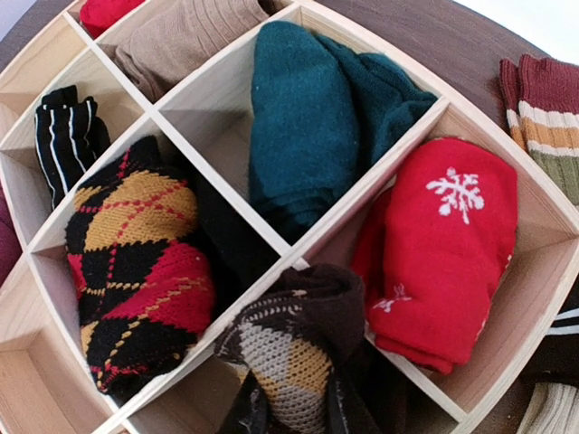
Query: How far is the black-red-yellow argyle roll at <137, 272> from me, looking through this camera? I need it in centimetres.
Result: Estimated at 9.4 cm.
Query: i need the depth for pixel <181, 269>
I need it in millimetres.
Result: Looks like 96 mm.
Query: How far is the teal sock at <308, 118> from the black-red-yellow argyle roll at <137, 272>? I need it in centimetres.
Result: About 8.2 cm apart.
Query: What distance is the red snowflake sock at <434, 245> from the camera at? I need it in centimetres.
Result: About 9.1 cm from the camera.
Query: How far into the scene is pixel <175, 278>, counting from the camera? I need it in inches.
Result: About 3.7 in.
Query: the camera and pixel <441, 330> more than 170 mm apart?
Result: No.
